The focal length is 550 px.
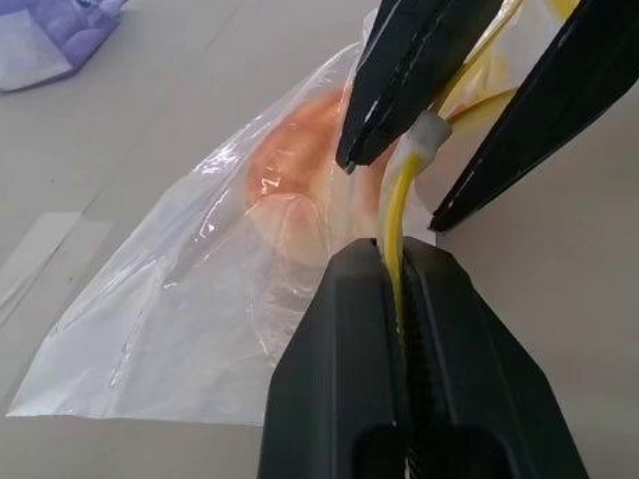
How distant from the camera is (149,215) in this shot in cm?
26.7

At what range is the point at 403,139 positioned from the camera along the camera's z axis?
0.352 feet

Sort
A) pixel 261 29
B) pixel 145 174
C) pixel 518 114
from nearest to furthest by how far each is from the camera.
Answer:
pixel 518 114, pixel 145 174, pixel 261 29

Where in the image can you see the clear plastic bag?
(187,319)

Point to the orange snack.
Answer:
(291, 160)

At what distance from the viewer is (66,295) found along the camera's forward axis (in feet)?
0.82

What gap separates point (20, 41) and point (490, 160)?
17.03 inches

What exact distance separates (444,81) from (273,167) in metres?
0.11

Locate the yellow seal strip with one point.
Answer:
[391,210]

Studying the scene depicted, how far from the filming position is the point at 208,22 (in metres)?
0.42

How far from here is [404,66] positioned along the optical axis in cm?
9.4

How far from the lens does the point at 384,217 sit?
0.306 ft

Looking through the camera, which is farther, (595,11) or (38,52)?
(38,52)

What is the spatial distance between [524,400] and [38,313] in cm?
23.8

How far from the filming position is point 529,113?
3.66 inches

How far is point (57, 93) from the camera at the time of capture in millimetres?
420

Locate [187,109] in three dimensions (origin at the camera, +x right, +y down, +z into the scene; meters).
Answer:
(-0.080, -0.079, 0.331)

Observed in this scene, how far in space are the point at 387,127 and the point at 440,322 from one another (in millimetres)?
43

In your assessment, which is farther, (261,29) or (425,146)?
(261,29)

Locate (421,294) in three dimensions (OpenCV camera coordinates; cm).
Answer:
(1.4, 0.8, 7.5)
